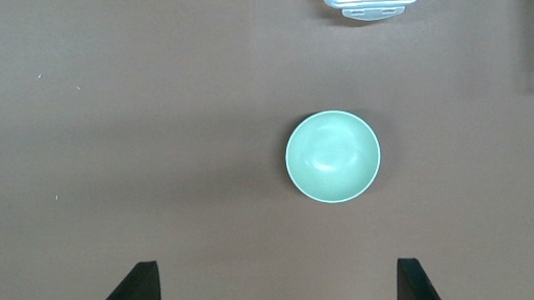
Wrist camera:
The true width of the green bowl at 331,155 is 139mm.
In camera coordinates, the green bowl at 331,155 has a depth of 614mm.
